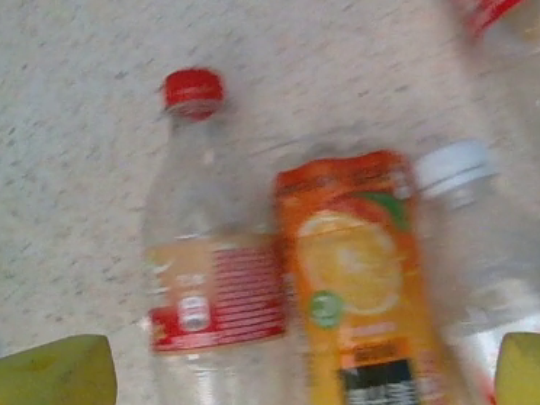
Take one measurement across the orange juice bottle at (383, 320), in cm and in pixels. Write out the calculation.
True size ≈ 5.1 cm
Endpoints: (307, 332), (429, 314)
Size in pixels = sqrt((429 - 307)^2 + (332 - 314)^2) = 123 px
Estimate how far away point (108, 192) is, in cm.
31.3
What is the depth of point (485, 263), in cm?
22.1
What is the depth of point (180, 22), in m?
0.324
